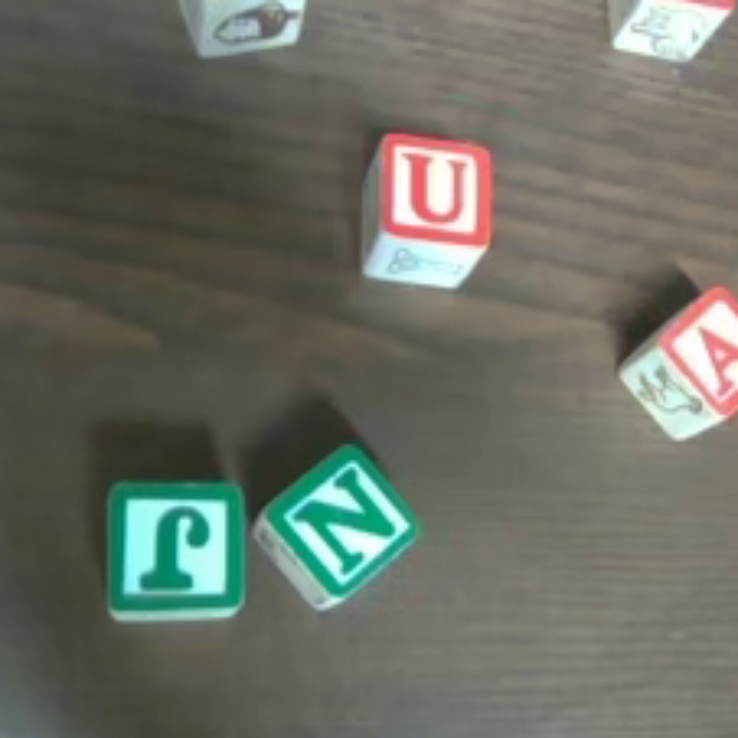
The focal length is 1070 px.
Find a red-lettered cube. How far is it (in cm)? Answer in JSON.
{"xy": [703, 364], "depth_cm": 30.2}
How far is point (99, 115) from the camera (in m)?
0.291
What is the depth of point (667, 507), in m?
0.323
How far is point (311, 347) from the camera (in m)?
0.297
